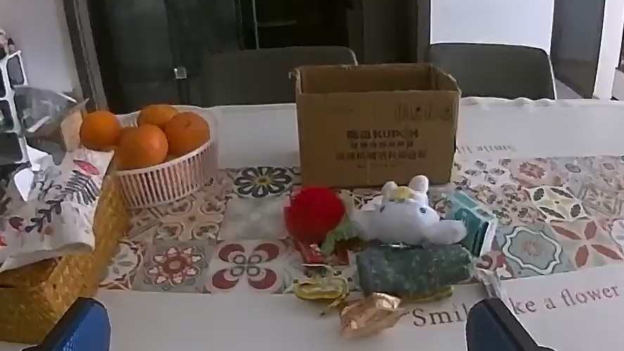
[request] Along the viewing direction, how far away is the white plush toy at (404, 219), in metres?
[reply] 0.494 metres
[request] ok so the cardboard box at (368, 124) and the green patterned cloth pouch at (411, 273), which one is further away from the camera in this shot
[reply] the cardboard box
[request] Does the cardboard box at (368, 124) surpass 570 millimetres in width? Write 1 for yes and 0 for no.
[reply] 0
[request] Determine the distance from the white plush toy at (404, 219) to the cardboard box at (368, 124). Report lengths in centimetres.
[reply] 16.2 centimetres
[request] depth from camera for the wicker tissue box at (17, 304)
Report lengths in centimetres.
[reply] 38.4 centimetres
